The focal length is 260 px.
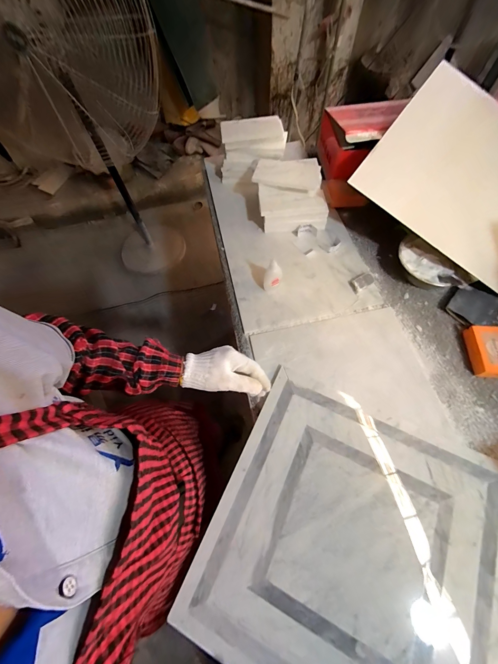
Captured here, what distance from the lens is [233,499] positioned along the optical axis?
41.4cm

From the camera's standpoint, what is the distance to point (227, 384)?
39.6cm

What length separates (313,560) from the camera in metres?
0.376

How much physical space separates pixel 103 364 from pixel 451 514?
552 millimetres

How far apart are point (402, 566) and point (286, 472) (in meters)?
0.193

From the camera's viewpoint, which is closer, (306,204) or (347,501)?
(347,501)

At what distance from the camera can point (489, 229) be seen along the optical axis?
1.802 ft

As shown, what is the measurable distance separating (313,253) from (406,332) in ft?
0.849

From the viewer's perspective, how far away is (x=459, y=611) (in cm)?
34.5

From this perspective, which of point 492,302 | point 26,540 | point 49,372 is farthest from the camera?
point 492,302

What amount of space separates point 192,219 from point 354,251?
55.19 inches

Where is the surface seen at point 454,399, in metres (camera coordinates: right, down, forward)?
(0.372, 0.122, 0.475)

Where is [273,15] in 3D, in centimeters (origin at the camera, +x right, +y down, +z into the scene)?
(11.2, -145.8, 120.6)

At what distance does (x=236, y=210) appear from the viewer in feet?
2.299

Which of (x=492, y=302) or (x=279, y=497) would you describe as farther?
(x=492, y=302)

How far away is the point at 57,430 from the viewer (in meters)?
0.185

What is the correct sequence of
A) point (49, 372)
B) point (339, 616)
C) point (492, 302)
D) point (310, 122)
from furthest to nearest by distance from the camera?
1. point (310, 122)
2. point (492, 302)
3. point (339, 616)
4. point (49, 372)

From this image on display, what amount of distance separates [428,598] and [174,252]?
1.706 meters

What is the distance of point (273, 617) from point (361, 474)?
223mm

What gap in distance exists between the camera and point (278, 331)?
54.2 centimetres

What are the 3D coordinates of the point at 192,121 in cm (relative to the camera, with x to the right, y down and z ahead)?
(-36.7, -136.2, 169.2)

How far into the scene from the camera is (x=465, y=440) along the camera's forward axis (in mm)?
438

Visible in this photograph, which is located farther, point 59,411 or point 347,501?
point 347,501
